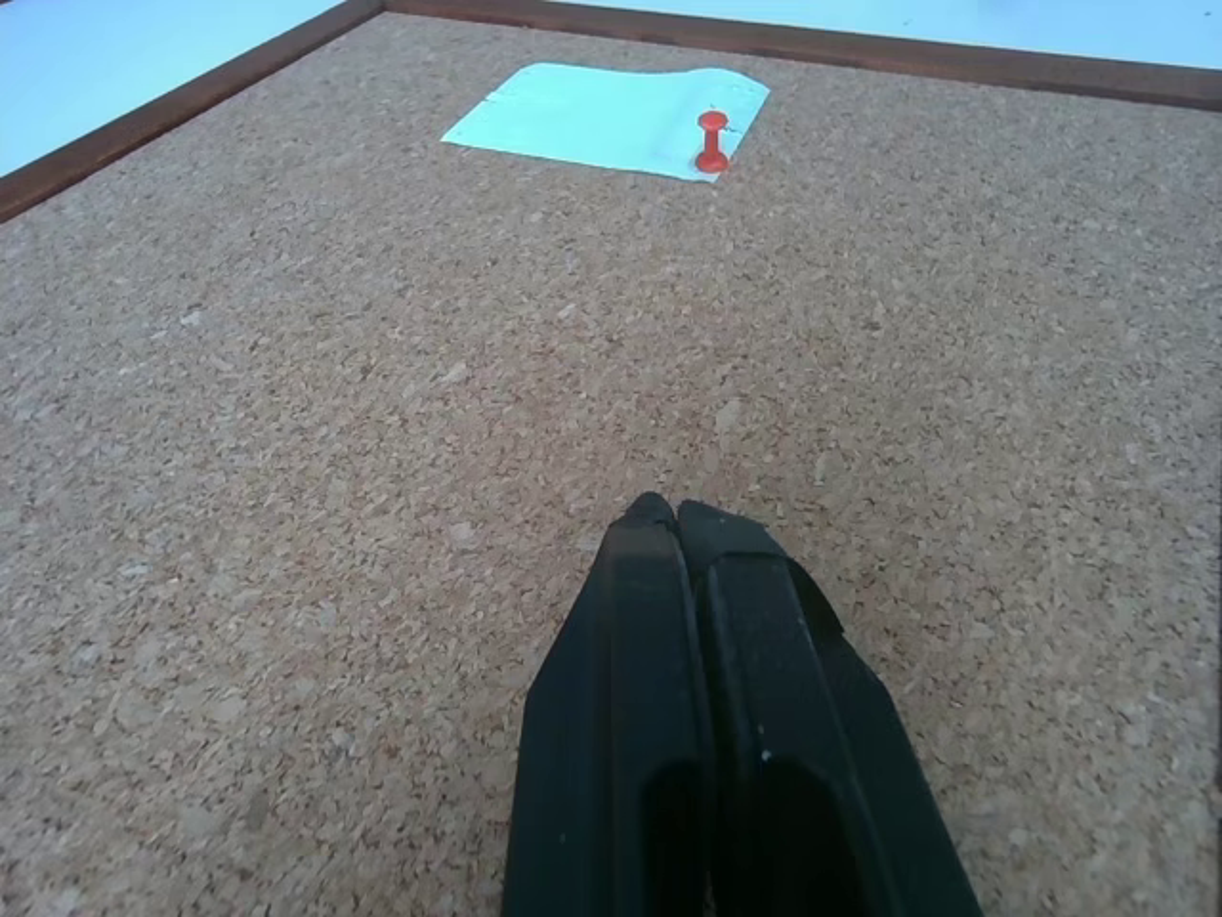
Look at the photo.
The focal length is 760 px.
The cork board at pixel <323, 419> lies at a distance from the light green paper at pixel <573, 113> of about 11.9 cm.
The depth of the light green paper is 20.1 cm.
